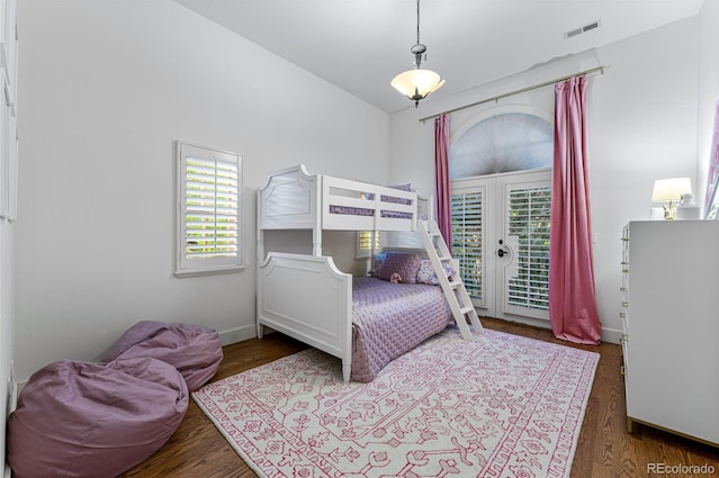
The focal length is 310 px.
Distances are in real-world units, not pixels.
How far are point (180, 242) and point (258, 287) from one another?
2.92ft

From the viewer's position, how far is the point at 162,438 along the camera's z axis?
5.14 ft

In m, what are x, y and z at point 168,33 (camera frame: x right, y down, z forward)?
(-1.65, -1.77, 2.66)

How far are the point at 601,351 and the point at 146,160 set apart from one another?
4419 mm

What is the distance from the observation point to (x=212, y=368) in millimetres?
2309

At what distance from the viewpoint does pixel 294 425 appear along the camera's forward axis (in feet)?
5.87

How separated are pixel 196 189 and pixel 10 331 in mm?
1531

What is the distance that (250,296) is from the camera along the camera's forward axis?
327 centimetres

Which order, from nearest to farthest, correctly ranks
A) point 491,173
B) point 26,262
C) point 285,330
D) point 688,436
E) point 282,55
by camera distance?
point 688,436
point 26,262
point 285,330
point 282,55
point 491,173

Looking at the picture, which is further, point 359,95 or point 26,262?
point 359,95

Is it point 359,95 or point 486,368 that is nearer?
point 486,368

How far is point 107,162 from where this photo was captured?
2365 mm

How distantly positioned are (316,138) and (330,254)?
1.50 metres

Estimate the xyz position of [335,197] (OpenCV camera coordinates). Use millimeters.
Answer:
(-202, -357, 2638)

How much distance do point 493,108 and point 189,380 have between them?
4.37m

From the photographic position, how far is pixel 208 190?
9.50ft

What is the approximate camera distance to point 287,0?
2.65 metres

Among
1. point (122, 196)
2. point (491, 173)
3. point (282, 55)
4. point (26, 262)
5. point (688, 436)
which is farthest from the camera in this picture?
point (491, 173)

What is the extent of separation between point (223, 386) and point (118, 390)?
755 millimetres

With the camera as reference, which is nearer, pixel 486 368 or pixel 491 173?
pixel 486 368

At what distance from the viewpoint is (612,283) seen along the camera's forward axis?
126 inches

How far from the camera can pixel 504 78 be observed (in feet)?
12.7

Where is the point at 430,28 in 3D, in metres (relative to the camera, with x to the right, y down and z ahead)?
(0.68, -2.02, 2.96)
